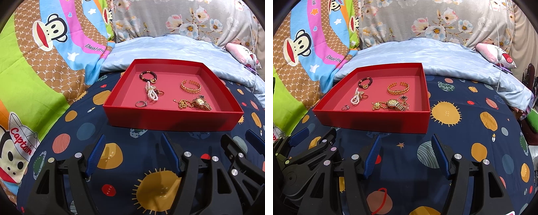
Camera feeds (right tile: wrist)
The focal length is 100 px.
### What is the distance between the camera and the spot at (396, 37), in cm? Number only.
88.0

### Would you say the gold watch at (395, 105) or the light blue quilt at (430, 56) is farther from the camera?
light blue quilt

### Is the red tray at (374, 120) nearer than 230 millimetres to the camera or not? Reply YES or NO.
YES.

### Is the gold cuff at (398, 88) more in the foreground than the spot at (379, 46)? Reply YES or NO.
YES.

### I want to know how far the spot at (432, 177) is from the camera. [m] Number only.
0.112

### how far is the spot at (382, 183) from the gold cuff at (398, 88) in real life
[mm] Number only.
231

